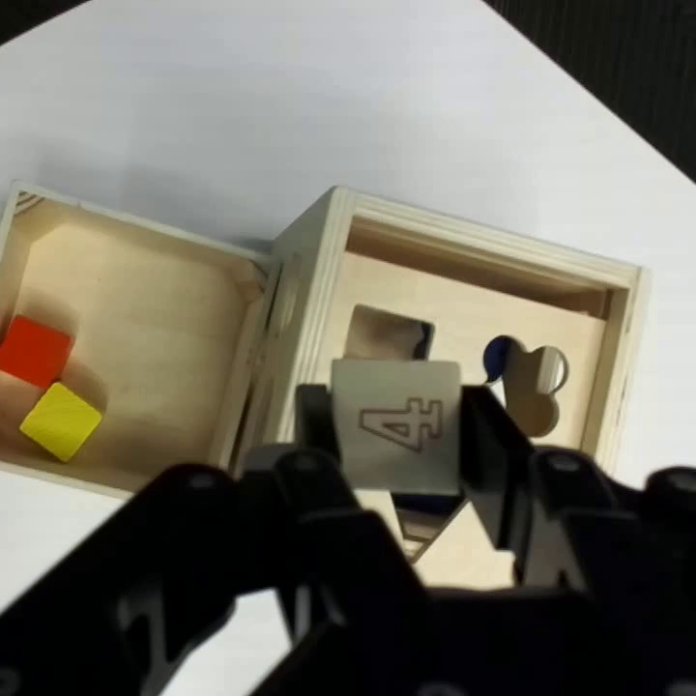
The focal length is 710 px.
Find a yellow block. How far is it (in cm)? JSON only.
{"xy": [61, 421], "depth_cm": 36.1}
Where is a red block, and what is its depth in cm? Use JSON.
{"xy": [33, 349], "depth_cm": 35.9}
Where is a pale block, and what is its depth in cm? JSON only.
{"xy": [395, 472], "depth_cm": 16.2}
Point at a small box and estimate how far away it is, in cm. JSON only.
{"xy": [159, 318], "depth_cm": 40.0}
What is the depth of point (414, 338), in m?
0.30
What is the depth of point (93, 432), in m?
0.40
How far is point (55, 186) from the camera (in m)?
0.40
